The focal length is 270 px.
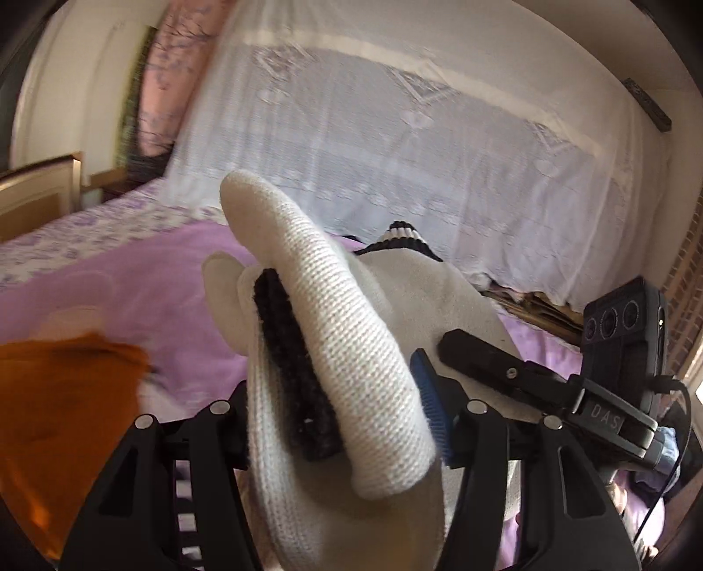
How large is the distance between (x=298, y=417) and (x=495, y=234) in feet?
2.85

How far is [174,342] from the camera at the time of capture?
0.30 m

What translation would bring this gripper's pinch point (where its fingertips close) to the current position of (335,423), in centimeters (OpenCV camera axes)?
(-0.4, 0.5, -5.9)

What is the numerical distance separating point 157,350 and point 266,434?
0.30 meters

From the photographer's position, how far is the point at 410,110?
663 mm

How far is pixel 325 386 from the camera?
7.5cm

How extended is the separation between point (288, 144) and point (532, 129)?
0.79 meters

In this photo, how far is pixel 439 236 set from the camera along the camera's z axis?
824 millimetres

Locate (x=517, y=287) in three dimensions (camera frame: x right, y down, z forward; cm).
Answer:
(57.4, 0.1, 79.2)

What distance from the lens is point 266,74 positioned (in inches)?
24.67

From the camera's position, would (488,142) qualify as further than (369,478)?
Yes

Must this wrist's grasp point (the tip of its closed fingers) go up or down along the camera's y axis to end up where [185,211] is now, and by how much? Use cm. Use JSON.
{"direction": "up", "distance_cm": 25.0}

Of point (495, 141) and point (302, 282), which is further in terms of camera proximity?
point (495, 141)

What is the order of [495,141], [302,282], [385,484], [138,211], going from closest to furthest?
[385,484]
[302,282]
[138,211]
[495,141]

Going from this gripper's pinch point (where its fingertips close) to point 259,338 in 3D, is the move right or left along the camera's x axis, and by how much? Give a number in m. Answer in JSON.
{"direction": "left", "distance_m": 0.030}

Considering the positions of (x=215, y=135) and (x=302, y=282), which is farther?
(x=215, y=135)

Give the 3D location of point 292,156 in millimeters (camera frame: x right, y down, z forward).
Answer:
(-175, -407, 753)

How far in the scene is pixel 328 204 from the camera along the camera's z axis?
0.82 meters

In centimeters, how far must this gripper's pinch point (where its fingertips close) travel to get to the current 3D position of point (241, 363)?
24.1

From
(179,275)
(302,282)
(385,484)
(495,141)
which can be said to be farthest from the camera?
(495,141)

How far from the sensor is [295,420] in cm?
7.6

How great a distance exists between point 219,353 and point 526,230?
889 millimetres

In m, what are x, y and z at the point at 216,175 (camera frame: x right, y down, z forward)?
(-0.435, -0.369, 0.751)

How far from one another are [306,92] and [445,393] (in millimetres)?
870

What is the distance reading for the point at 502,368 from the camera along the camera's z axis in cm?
11.0

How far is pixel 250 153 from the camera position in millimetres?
745

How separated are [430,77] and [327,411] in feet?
2.94
